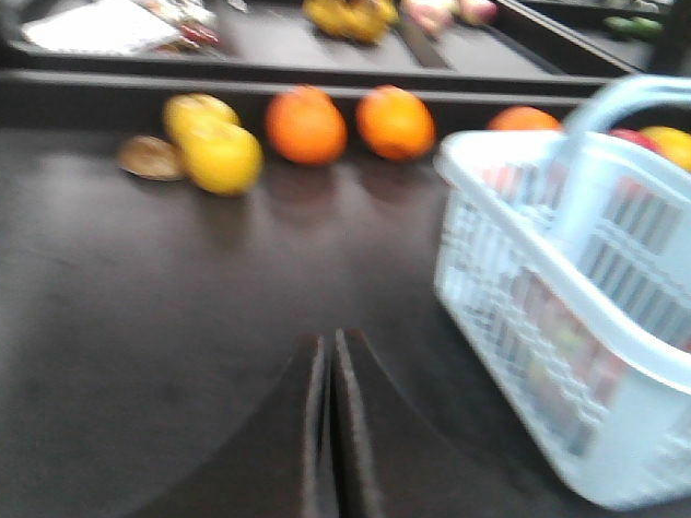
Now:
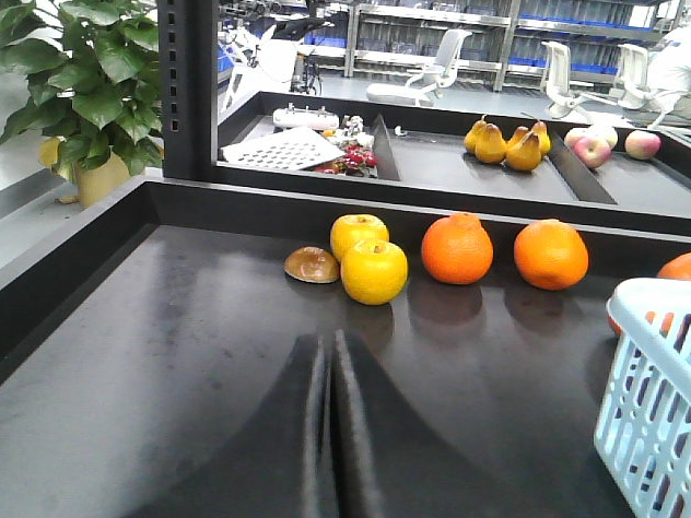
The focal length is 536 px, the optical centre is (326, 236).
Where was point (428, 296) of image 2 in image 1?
[283, 179]
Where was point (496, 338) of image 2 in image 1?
[351, 211]
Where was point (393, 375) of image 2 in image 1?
[253, 261]
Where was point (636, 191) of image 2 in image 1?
[471, 57]
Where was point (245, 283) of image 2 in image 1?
[78, 186]
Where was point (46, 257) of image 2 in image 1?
out of view
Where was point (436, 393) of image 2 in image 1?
[297, 272]
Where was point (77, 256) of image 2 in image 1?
out of view
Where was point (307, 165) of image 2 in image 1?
[136, 46]
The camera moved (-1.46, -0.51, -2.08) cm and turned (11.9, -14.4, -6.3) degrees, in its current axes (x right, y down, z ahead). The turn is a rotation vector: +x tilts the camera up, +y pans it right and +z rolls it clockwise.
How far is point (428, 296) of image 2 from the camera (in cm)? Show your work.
Match in image 1: (283, 179)
Lens distortion: small
Without the rotation = (283, 179) rotated by (-11.9, 14.4, 6.3) degrees = (419, 294)
Shift in x = 419 − 428 = -9 px, too small to triangulate
Estimated depth ≈ 71.2 cm
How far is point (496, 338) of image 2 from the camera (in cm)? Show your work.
Match in image 1: (351, 211)
Lens distortion: small
Without the rotation = (351, 211) rotated by (-11.9, 14.4, 6.3) degrees = (488, 336)
Shift in x = 488 − 496 = -8 px, too small to triangulate
Estimated depth ≈ 63.8 cm
